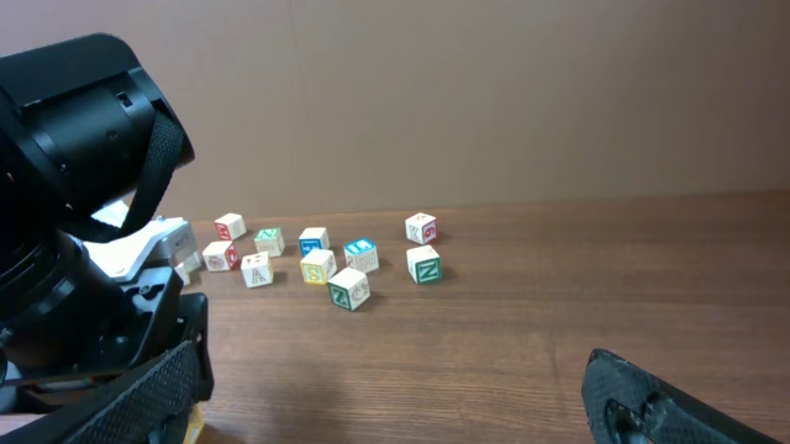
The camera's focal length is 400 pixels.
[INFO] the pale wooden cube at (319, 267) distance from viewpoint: 463mm
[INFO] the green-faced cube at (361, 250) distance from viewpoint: 474mm
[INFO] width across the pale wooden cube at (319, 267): 41mm
